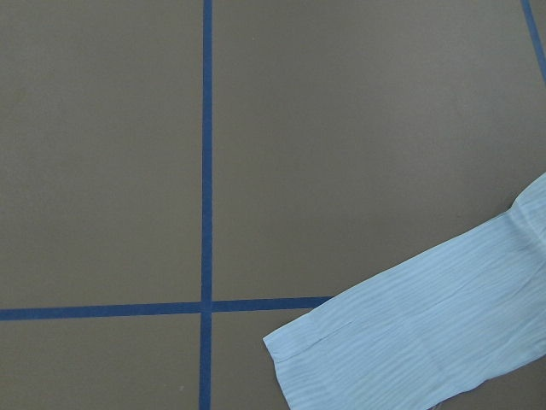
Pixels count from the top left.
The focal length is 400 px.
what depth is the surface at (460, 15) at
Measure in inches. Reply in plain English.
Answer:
Looking through the camera, the surface at (460, 15) is about 15.5 inches away.
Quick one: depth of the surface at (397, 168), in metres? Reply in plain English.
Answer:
Seen from the camera, the surface at (397, 168) lies at a depth of 0.325 metres.
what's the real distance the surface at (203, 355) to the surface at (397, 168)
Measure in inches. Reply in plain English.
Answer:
A string stretched from the surface at (203, 355) to the surface at (397, 168) would measure 8.1 inches.
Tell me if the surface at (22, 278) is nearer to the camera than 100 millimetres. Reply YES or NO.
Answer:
NO.
